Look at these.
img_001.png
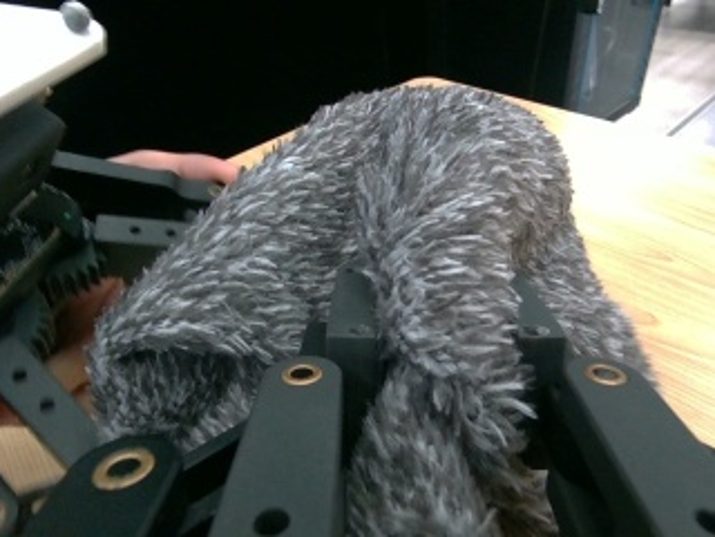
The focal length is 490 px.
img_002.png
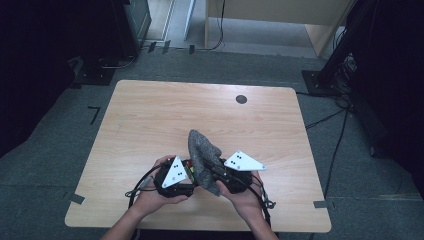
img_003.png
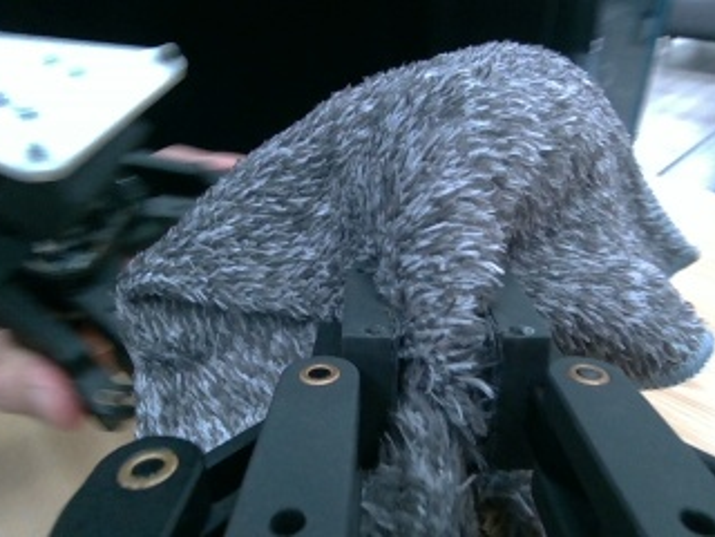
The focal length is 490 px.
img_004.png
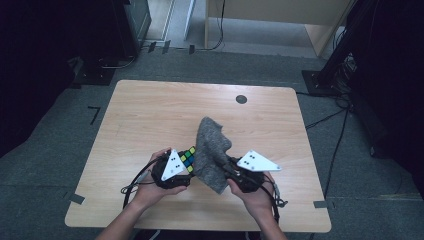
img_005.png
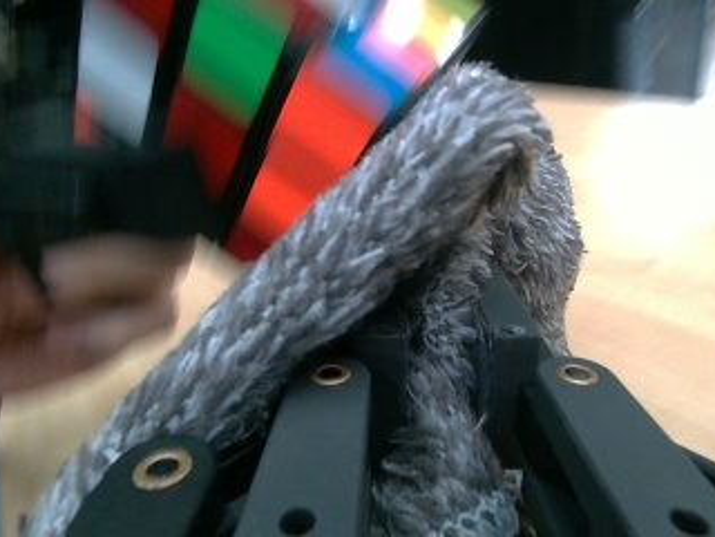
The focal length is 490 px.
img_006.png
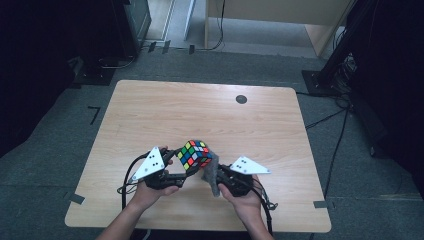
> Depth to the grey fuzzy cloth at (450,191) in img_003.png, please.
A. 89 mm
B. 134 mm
A
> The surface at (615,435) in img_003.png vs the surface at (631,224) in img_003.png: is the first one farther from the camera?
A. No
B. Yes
A
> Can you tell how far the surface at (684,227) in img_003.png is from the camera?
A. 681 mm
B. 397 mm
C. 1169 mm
B
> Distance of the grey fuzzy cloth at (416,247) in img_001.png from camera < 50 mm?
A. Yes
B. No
B
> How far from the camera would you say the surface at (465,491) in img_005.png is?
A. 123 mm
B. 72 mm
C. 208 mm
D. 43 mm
B
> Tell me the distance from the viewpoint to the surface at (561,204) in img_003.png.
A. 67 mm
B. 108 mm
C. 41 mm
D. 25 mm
B
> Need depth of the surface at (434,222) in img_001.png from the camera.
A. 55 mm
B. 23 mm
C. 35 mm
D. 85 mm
D
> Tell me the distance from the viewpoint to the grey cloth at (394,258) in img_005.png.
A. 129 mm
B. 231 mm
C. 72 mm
C
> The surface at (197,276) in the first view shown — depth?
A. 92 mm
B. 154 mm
A
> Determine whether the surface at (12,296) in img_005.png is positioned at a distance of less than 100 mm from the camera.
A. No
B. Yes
A
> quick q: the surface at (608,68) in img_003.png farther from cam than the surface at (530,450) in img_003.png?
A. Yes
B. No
A
